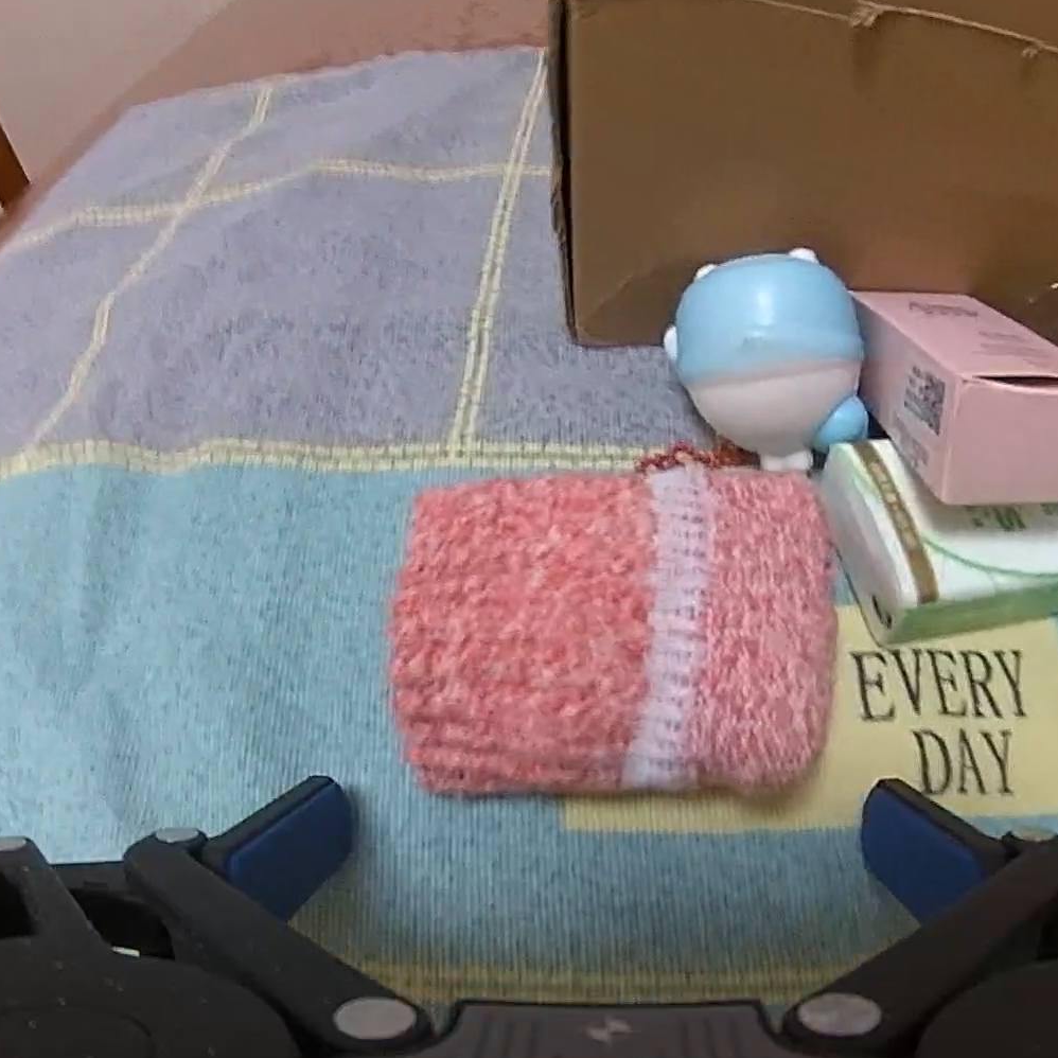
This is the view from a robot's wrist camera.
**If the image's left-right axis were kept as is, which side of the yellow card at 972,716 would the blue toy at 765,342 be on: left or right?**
Left.

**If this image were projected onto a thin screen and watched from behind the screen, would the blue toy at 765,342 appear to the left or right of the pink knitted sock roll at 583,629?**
Left.

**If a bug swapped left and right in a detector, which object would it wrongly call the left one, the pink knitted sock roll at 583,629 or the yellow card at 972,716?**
The yellow card.

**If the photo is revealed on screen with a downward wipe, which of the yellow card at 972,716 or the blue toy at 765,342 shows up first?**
The blue toy.

